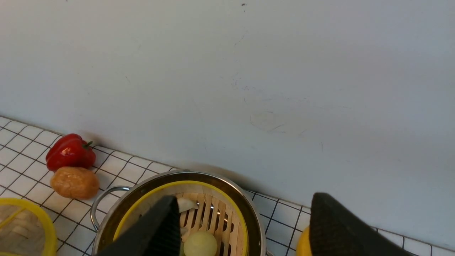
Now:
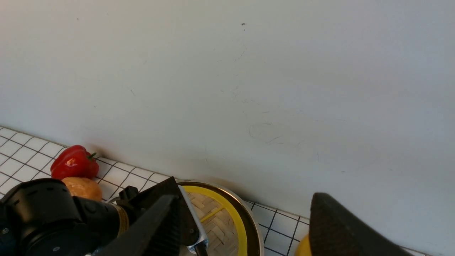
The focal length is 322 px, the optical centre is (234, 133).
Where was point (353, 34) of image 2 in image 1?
[363, 15]
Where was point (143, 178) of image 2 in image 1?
[141, 167]
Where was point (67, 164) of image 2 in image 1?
[63, 153]
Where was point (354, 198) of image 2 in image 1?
[359, 188]
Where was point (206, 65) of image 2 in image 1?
[204, 50]
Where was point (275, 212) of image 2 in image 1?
[276, 202]
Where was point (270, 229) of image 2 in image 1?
[271, 219]
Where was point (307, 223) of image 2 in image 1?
[309, 213]
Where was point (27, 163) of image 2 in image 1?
[22, 152]
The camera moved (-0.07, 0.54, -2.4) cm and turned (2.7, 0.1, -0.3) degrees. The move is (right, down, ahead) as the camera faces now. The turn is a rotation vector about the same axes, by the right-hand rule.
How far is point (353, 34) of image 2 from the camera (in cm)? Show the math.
In image 1: (363, 15)
Lens distortion: small
With the camera's turn undone = (363, 15) rotated by (-2.7, -0.1, 0.3) degrees = (361, 33)
Shift in x = 361 - 353 = 8 px, too small to triangulate
Depth ≈ 37.6 cm
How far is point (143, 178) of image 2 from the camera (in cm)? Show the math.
In image 1: (141, 167)
Lens distortion: small
With the camera's turn undone = (141, 167) rotated by (-2.7, -0.1, 0.3) degrees = (140, 182)
Shift in y = 182 - 178 = 4 px, too small to triangulate
Depth ≈ 74.2 cm
